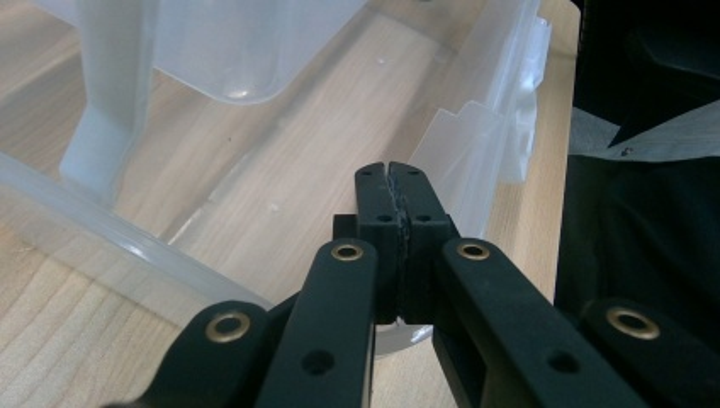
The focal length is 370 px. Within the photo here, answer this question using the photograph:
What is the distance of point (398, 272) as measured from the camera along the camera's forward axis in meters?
0.09

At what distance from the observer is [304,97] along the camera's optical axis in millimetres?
254

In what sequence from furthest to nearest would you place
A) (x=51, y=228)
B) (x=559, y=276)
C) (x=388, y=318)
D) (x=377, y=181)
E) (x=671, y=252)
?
1. (x=559, y=276)
2. (x=671, y=252)
3. (x=51, y=228)
4. (x=377, y=181)
5. (x=388, y=318)

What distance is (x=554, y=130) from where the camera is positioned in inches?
12.12

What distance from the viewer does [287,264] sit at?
0.19 meters

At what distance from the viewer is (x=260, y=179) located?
0.21m

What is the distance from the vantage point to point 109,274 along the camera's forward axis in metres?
0.16

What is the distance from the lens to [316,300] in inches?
2.56

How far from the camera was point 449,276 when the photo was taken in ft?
0.24

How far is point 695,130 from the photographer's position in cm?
33.0

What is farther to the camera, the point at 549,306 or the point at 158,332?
the point at 158,332

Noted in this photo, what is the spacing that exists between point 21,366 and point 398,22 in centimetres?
34.3

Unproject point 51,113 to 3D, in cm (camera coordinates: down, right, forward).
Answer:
(-4.9, -16.7, 19.9)

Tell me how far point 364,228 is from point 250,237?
0.12 meters

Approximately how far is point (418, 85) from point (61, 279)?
0.26 meters

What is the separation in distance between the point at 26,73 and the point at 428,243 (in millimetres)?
254

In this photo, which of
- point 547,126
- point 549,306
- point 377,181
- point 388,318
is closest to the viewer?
point 549,306

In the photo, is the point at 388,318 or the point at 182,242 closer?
the point at 388,318

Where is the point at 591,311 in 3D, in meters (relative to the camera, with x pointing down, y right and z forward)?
(0.018, 0.039, 0.060)

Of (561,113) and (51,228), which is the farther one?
(561,113)

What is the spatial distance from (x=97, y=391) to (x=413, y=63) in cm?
29.2

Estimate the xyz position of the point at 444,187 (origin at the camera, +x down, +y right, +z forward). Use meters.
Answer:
(-0.006, 0.032, 0.138)

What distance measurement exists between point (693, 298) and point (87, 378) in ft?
1.02
